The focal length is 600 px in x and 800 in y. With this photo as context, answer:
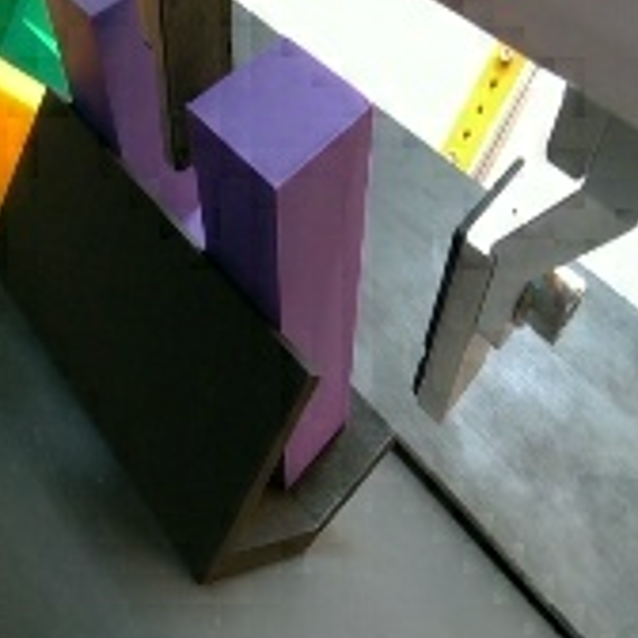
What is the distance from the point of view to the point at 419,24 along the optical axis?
596mm

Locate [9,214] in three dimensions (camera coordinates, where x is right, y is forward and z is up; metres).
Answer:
(-0.101, 0.188, 0.026)

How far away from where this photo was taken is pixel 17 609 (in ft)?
0.33

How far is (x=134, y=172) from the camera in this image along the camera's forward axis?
6.61 inches

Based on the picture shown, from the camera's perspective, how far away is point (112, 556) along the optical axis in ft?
0.41

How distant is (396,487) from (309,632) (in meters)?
0.17

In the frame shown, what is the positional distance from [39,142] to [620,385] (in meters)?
0.36

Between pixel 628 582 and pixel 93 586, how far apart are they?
0.31 meters

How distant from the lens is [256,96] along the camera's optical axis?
0.13m

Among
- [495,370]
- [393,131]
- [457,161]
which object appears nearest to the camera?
[495,370]

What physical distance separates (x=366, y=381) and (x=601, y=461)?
0.474ft

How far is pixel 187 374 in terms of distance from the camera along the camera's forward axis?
0.492 ft

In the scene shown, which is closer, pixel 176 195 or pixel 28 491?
pixel 28 491

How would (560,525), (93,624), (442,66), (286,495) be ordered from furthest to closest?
(442,66)
(560,525)
(286,495)
(93,624)

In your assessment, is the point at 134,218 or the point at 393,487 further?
the point at 393,487

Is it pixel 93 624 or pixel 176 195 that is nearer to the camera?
pixel 93 624

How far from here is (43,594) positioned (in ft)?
0.35

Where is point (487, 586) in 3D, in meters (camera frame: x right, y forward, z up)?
(0.083, 0.294, -0.099)

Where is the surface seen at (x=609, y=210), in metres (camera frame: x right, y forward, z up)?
(0.042, 0.091, 0.012)

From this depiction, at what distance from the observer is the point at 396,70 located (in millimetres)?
606

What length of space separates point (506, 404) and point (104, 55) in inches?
11.81

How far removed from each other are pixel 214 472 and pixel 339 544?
8.5 cm

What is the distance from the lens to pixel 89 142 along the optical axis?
0.572ft
